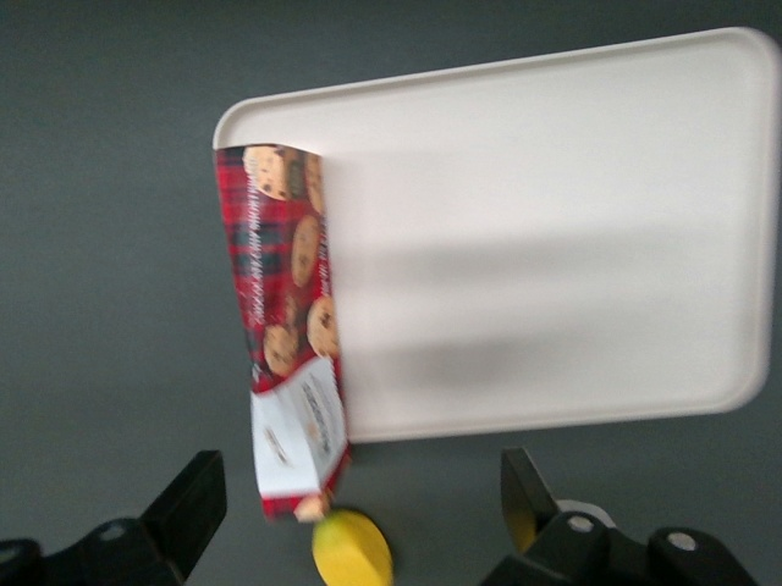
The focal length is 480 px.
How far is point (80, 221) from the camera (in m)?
0.37
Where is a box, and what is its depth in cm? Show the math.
Pixel: (287, 305)
Opposite edges: (265, 144), (303, 512)
Size in the image = sqrt((303 - 265)^2 + (512 - 144)^2) = 370 px
Real size ≈ 22.9 cm
Distance from the camera = focal length * real size / size in the image = 480 * 22.9 / 370 = 29.7 cm
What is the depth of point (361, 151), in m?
0.34
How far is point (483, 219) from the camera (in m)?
0.34
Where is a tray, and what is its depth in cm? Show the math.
Pixel: (550, 244)
Opposite edges: (491, 64), (545, 425)
Size in the image = sqrt((545 - 491)^2 + (425 - 64)^2) = 365 px
Real size ≈ 27.0 cm
Distance from the camera = focal length * real size / size in the image = 480 * 27.0 / 365 = 35.5 cm
